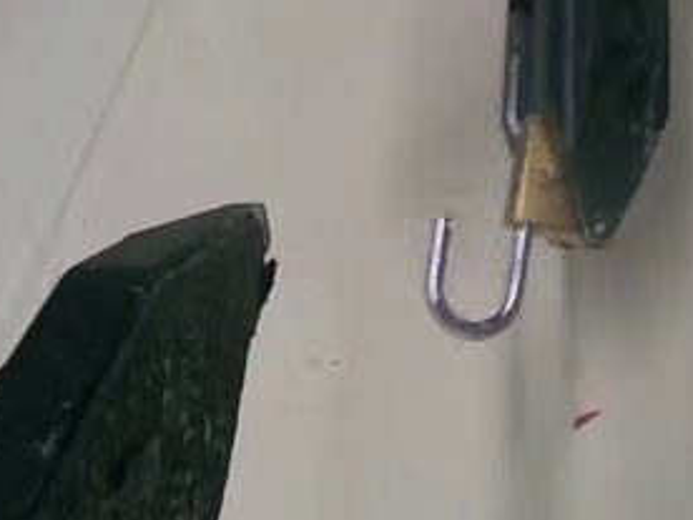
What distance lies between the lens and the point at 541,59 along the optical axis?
0.182 metres

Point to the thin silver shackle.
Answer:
(473, 282)

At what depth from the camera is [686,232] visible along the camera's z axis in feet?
0.741

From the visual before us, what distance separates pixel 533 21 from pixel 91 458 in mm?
143

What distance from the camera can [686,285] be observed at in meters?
0.219

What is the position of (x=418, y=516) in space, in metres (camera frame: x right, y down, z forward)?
(0.017, 0.058, 0.233)

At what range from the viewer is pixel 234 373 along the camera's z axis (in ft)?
0.321

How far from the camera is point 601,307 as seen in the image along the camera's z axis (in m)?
0.231

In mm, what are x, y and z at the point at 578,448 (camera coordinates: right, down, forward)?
(51, 41, 217)

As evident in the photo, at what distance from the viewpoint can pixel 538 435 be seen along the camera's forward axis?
0.736ft

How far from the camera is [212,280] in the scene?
0.091 meters

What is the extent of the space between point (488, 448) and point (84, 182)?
0.234m

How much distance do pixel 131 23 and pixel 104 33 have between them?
0.020 meters

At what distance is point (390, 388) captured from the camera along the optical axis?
10.11 inches
